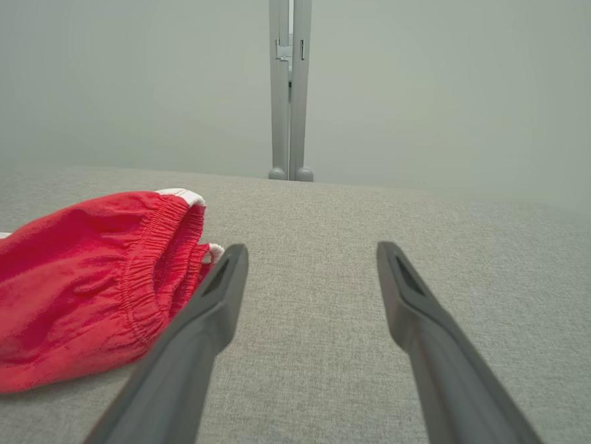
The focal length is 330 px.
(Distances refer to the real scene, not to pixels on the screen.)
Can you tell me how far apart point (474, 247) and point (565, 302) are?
81 mm

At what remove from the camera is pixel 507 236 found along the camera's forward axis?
12.69 inches

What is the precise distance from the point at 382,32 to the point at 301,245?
0.50m

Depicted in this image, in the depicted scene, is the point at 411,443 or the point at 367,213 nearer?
the point at 411,443

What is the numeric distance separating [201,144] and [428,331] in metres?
0.72

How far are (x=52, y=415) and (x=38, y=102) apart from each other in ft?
2.44

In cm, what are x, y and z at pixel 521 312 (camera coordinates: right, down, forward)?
(16.8, 6.7, 23.6)

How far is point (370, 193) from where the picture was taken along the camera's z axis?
0.38m

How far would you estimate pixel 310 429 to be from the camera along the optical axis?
16.4 cm

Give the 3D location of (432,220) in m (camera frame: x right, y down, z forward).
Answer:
(0.143, -0.002, 0.339)

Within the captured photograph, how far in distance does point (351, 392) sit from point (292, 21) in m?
0.62

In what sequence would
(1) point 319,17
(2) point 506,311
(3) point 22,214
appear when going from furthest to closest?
(1) point 319,17 → (3) point 22,214 → (2) point 506,311

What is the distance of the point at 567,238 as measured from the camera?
32.6 cm

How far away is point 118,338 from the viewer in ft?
0.54

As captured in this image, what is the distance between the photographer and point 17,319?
162 mm

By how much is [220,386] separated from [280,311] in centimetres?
6.1

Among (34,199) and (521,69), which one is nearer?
(34,199)

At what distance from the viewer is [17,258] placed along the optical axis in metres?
0.18

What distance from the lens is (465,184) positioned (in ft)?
2.42

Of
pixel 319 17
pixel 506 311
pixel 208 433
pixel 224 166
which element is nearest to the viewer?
pixel 208 433

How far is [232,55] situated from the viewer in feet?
2.05

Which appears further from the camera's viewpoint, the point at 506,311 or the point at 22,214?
the point at 22,214

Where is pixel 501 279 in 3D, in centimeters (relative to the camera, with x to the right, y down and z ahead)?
(17.1, 4.8, 26.5)
